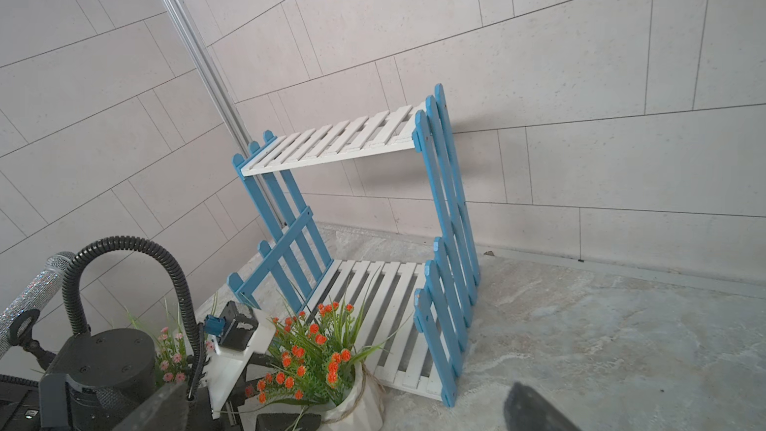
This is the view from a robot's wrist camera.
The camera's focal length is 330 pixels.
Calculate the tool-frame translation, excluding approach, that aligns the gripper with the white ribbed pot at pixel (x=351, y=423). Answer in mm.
5 millimeters to the right, 284 millimeters down.

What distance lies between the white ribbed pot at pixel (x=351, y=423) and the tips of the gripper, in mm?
Roughly 332 millimeters.

